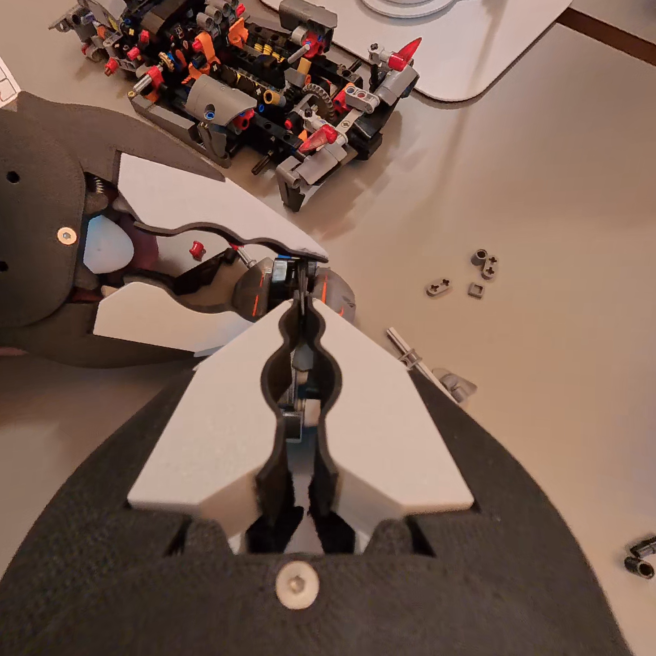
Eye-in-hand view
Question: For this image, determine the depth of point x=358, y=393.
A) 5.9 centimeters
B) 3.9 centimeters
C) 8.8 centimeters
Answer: C) 8.8 centimeters

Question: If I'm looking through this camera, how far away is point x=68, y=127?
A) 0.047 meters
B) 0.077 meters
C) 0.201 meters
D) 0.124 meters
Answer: D) 0.124 meters

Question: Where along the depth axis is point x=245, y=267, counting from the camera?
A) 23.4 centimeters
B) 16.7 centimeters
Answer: A) 23.4 centimeters

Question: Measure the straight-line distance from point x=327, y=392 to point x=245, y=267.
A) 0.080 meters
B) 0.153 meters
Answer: B) 0.153 meters

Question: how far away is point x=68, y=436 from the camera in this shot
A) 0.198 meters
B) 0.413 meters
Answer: A) 0.198 meters

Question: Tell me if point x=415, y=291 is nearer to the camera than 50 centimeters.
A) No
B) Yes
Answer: B) Yes

